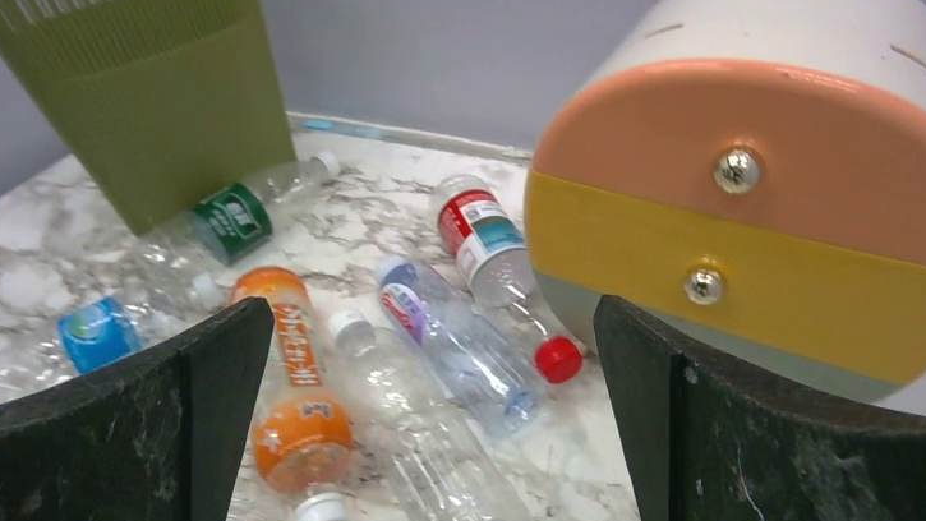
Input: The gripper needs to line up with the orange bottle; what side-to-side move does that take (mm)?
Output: 87 millimetres to the left
